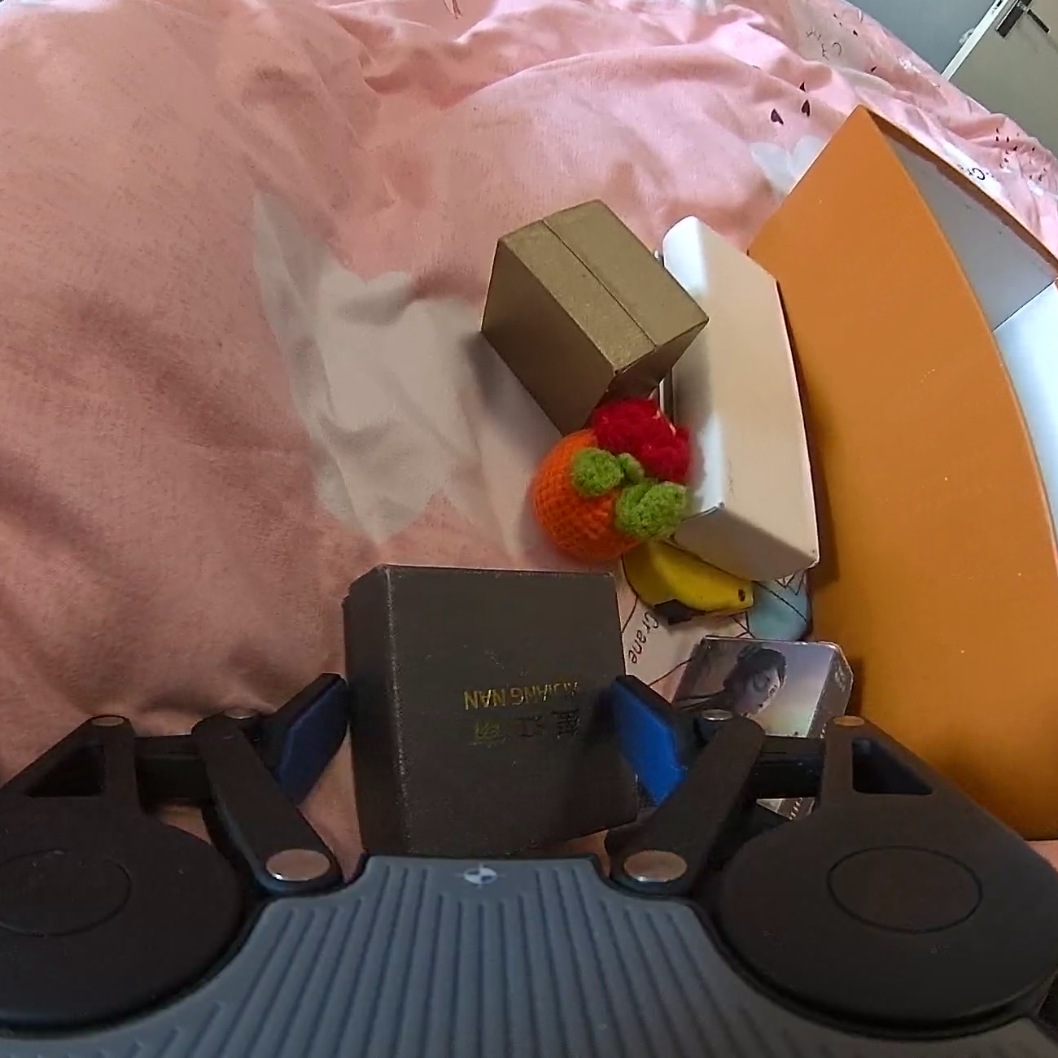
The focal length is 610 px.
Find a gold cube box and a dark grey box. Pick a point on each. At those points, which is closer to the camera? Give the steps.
Gold cube box: at (590, 313), depth ≈ 16.9 cm
Dark grey box: at (484, 699), depth ≈ 12.2 cm
Comparison: 12.2 < 16.9
Closer to the camera: dark grey box
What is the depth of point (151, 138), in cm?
10.6
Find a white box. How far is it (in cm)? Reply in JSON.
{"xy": [745, 406], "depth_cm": 20.0}
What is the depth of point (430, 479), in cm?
18.4
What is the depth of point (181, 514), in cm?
10.2
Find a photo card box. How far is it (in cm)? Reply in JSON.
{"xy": [769, 675], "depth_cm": 17.1}
